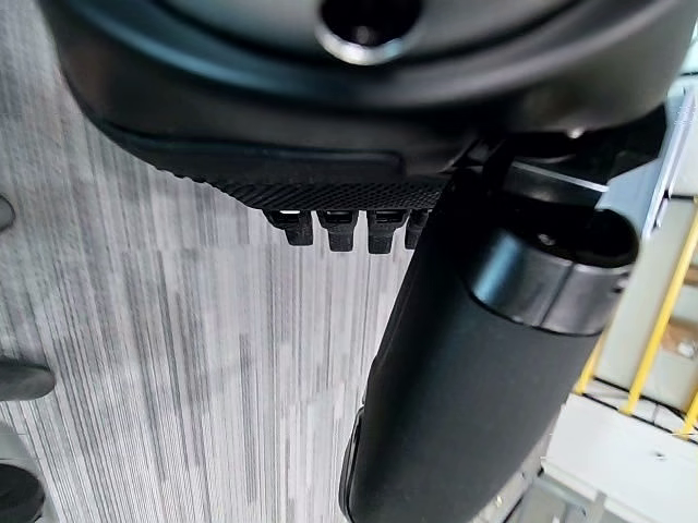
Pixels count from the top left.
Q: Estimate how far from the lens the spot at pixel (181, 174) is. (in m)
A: The spot at pixel (181, 174) sits about 0.067 m away.
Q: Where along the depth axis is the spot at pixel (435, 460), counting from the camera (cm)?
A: It's roughly 7.1 cm from the lens.
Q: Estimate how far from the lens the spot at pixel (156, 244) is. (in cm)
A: I'd estimate 55.5 cm.
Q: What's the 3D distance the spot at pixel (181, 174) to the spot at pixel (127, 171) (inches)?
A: 22.0 in
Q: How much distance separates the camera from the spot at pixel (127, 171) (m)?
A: Approximately 0.499 m.
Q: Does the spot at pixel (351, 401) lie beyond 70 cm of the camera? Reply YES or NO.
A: YES
